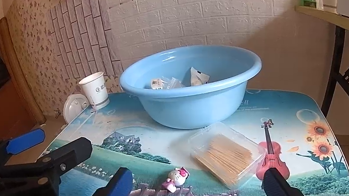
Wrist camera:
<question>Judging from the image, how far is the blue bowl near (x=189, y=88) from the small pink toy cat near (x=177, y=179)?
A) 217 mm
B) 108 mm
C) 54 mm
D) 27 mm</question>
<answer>B) 108 mm</answer>
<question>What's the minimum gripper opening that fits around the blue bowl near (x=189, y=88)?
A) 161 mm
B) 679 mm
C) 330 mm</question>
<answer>A) 161 mm</answer>
